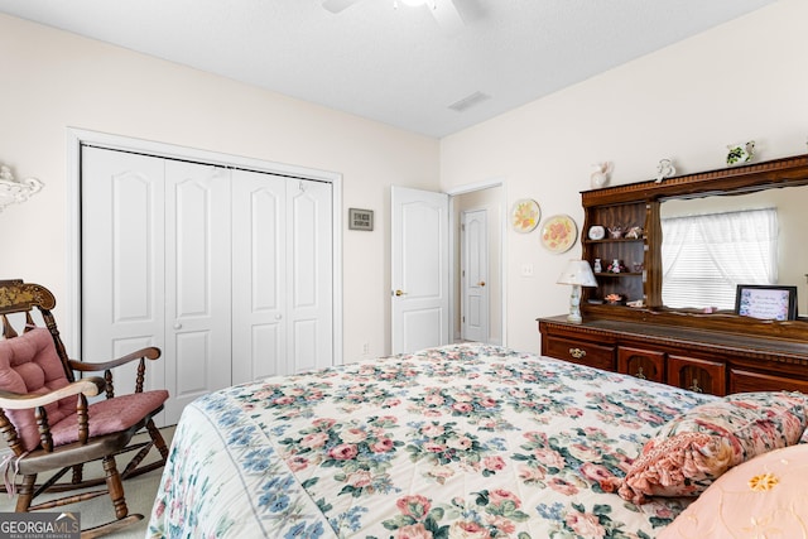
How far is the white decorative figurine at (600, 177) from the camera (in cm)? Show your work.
Opposite edges: (604, 161), (597, 188)
Physical span ≈ 22.6 cm
Span in pixels = sqrt((604 - 597)^2 + (188 - 161)^2) = 28 px
Focal length ≈ 360 px
Distance from the camera = focal length * physical span / span in pixels = 360 * 22.6 / 28 = 290.6 cm
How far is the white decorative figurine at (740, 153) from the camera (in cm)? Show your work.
Opposite edges: (726, 157), (754, 150)
Physical span ≈ 17.4 cm
Span in pixels = sqrt((754 - 726)^2 + (157 - 150)^2) = 29 px
Distance from the camera = focal length * physical span / span in pixels = 360 * 17.4 / 29 = 216.0 cm
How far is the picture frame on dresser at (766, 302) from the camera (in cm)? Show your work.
Opposite edges: (735, 303), (797, 304)
Physical span ≈ 36.3 cm
Span in pixels = sqrt((797 - 735)^2 + (304 - 303)^2) = 62 px
Distance from the camera = focal length * physical span / span in pixels = 360 * 36.3 / 62 = 210.8 cm
